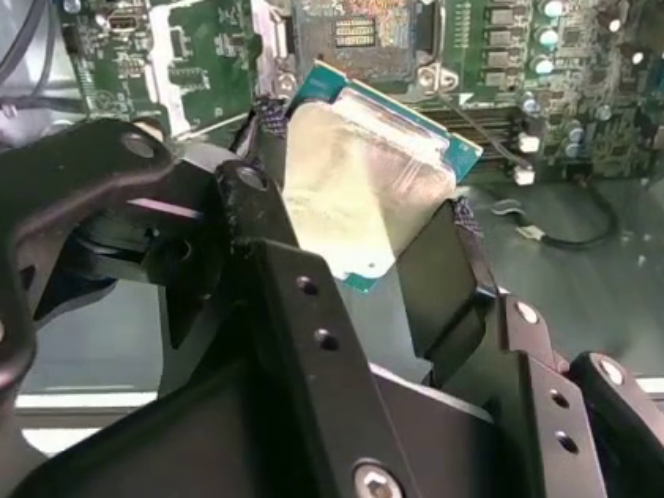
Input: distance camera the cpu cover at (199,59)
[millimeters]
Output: 307 mm
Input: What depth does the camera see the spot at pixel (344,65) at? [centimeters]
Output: 30.5 cm
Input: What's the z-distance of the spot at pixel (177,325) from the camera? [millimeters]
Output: 107 mm
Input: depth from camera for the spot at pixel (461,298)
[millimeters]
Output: 129 mm
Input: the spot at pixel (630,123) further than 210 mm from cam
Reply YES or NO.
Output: YES
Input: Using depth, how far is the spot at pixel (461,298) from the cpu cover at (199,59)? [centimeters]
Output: 22.6 cm
